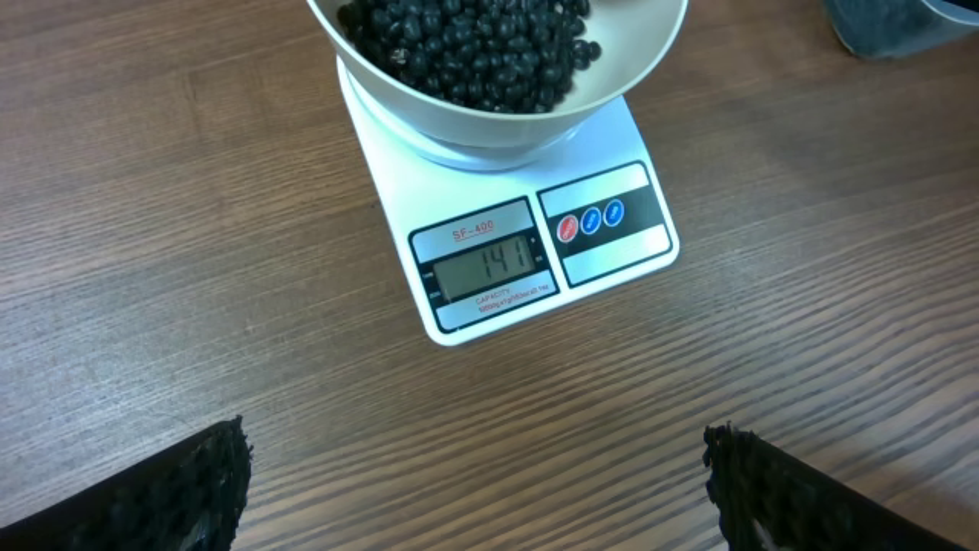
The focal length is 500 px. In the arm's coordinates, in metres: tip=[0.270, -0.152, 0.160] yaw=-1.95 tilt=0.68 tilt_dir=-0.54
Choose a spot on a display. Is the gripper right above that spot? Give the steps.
Display: at (484, 267)
Going straight down, the gripper lands at: (445, 409)
Offset right in the picture: about 0.017 m
Offset up in the picture: about 0.074 m
Picture right, in the arm's axes = (cos(yaw), sin(yaw)) = (cos(-1.95), sin(-1.95)) = (-0.370, -0.929)
Picture up, in the arm's axes = (-sin(yaw), cos(yaw)) = (0.929, -0.370)
Move = offset right * picture right + offset up * picture up = 0.017 * (-0.370, -0.929) + 0.074 * (0.929, -0.370) = (0.062, -0.043) m
Goal = tip + move = (0.270, -0.152) + (0.062, -0.043) = (0.332, -0.195) m
Length of the move = sqrt(0.062^2 + (-0.043)^2) = 0.075 m
Lined up (within 0.02 m)? 0.075 >= 0.02, so no
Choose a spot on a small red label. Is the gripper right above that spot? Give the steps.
Small red label: at (569, 222)
Going straight down, the gripper lands at: (445, 409)
Offset right in the picture: about 0.063 m
Offset up in the picture: about 0.101 m
Picture right, in the arm's axes = (cos(yaw), sin(yaw)) = (cos(-1.95), sin(-1.95)) = (-0.370, -0.929)
Picture up, in the arm's axes = (-sin(yaw), cos(yaw)) = (0.929, -0.370)
Move = offset right * picture right + offset up * picture up = 0.063 * (-0.370, -0.929) + 0.101 * (0.929, -0.370) = (0.071, -0.096) m
Goal = tip + move = (0.270, -0.152) + (0.071, -0.096) = (0.341, -0.248) m
Length of the move = sqrt(0.071^2 + (-0.096)^2) = 0.119 m
Lined up (within 0.02 m)? 0.119 >= 0.02, so no
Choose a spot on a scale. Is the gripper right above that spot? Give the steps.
Scale: at (531, 227)
Going straight down, the gripper lands at: (445, 409)
Offset right in the picture: about 0.042 m
Offset up in the picture: about 0.097 m
Picture right, in the arm's axes = (cos(yaw), sin(yaw)) = (cos(-1.95), sin(-1.95)) = (-0.370, -0.929)
Picture up, in the arm's axes = (-sin(yaw), cos(yaw)) = (0.929, -0.370)
Move = offset right * picture right + offset up * picture up = 0.042 * (-0.370, -0.929) + 0.097 * (0.929, -0.370) = (0.075, -0.075) m
Goal = tip + move = (0.270, -0.152) + (0.075, -0.075) = (0.345, -0.227) m
Length of the move = sqrt(0.075^2 + (-0.075)^2) = 0.106 m
Lined up (within 0.02 m)? 0.106 >= 0.02, so no
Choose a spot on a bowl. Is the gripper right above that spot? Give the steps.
Bowl: at (634, 25)
Going straight down, the gripper lands at: (445, 409)
Offset right in the picture: about 0.083 m
Offset up in the picture: about 0.186 m
Picture right, in the arm's axes = (cos(yaw), sin(yaw)) = (cos(-1.95), sin(-1.95)) = (-0.370, -0.929)
Picture up, in the arm's axes = (-sin(yaw), cos(yaw)) = (0.929, -0.370)
Move = offset right * picture right + offset up * picture up = 0.083 * (-0.370, -0.929) + 0.186 * (0.929, -0.370) = (0.142, -0.146) m
Goal = tip + move = (0.270, -0.152) + (0.142, -0.146) = (0.412, -0.298) m
Length of the move = sqrt(0.142^2 + (-0.146)^2) = 0.204 m
Lined up (within 0.02 m)? 0.204 >= 0.02, so no
